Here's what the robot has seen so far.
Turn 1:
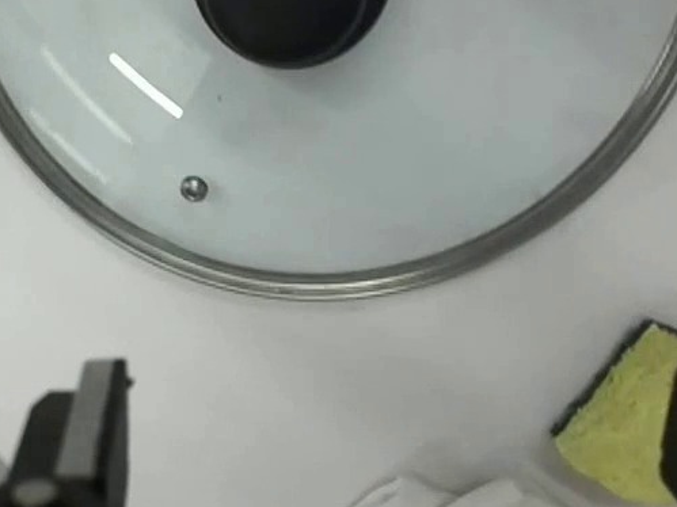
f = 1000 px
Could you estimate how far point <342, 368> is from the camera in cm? 39.9 centimeters
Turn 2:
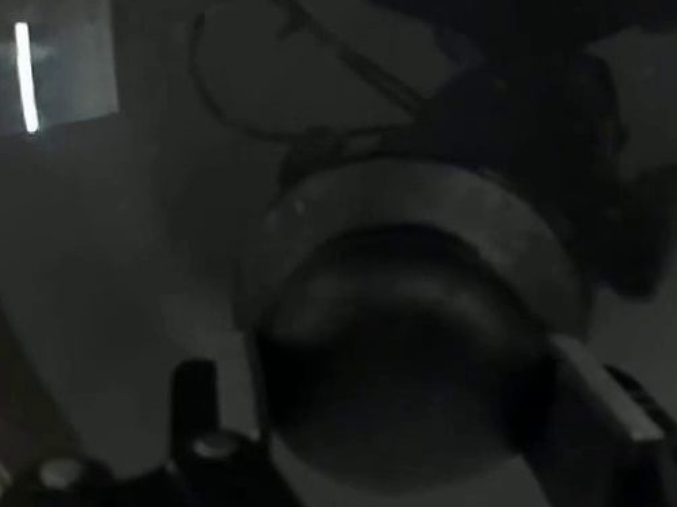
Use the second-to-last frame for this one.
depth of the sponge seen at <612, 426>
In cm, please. 37.6 centimeters
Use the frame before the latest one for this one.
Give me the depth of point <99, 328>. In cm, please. 40.1 centimeters
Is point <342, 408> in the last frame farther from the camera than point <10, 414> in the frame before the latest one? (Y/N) N
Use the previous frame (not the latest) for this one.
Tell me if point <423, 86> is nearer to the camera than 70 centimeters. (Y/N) Y
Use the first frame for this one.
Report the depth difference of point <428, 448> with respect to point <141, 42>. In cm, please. 6.7 centimeters
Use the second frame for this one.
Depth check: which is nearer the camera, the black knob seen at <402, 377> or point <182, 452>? point <182, 452>
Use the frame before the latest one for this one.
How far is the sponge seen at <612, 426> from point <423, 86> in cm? 14.2 centimeters
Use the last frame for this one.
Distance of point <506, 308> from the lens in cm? 15.8 centimeters
